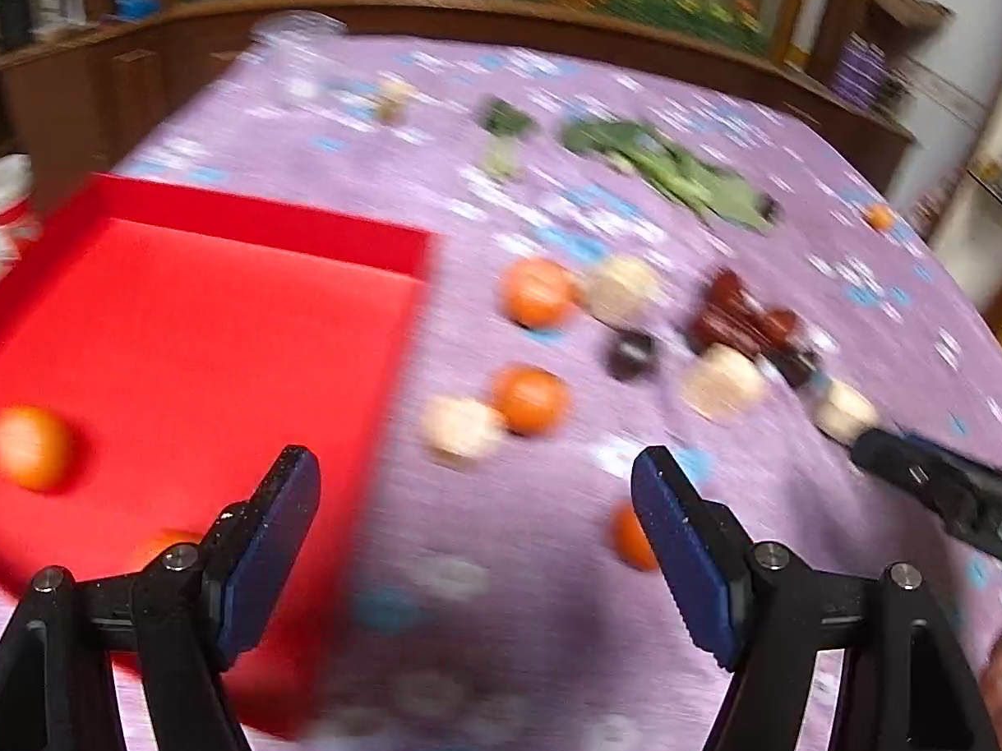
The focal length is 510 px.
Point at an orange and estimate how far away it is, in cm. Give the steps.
Location: (530, 395)
Edges: (491, 393), (567, 408)
Apparent size = √((567 - 491)² + (408 - 393)²) = 77 px
Real size ≈ 3.1 cm
Depth = focal length · real size / apparent size = 510 · 3.1 / 77 = 20.5 cm
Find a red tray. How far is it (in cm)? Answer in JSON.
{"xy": [197, 332], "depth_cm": 22.3}
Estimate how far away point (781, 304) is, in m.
0.309
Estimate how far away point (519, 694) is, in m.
0.135
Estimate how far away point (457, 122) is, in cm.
44.5
